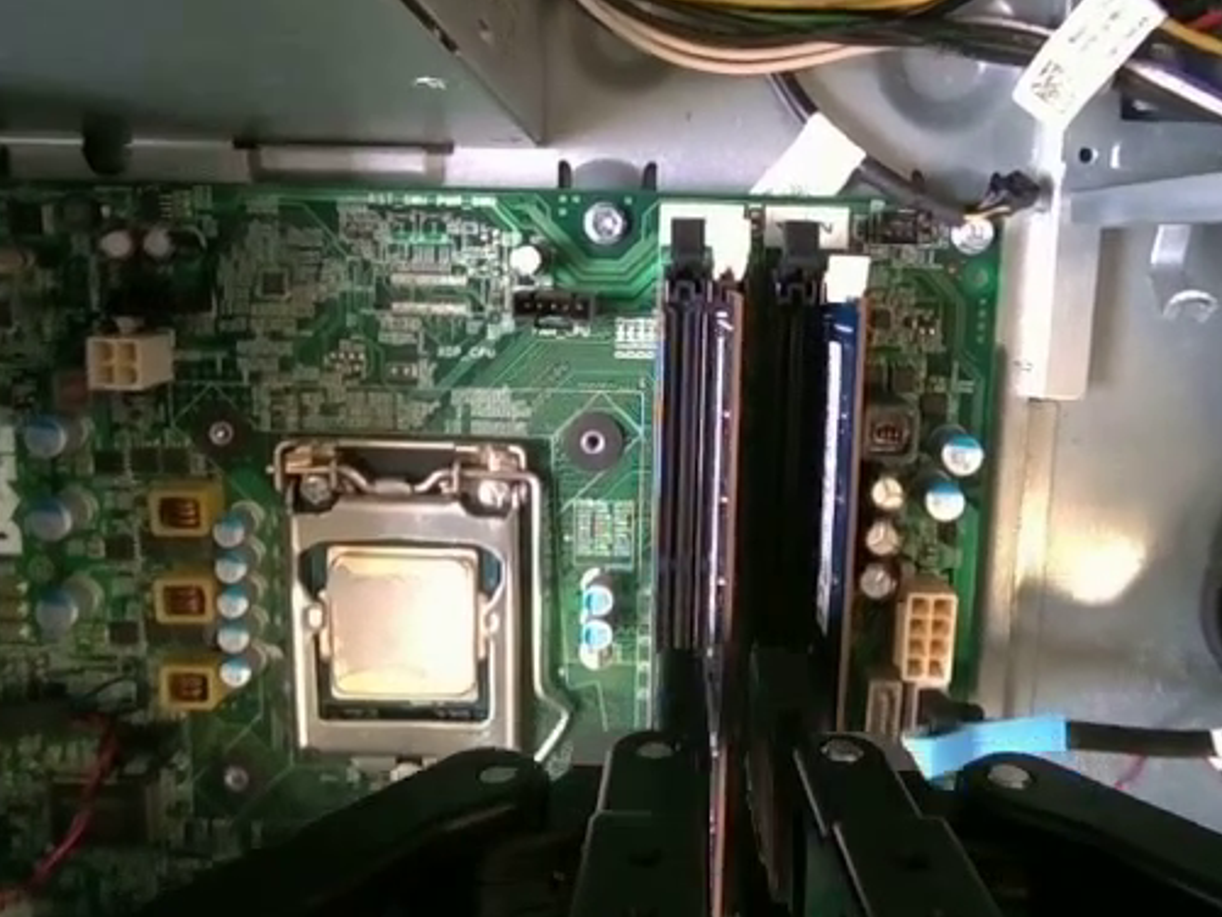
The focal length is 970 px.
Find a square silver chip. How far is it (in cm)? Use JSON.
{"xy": [398, 642], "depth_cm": 19.5}
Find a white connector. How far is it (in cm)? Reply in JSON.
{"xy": [132, 362], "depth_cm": 18.1}
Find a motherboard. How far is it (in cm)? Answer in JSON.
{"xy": [286, 496], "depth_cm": 19.2}
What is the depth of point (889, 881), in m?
0.081
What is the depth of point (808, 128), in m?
0.188
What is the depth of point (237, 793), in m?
0.205
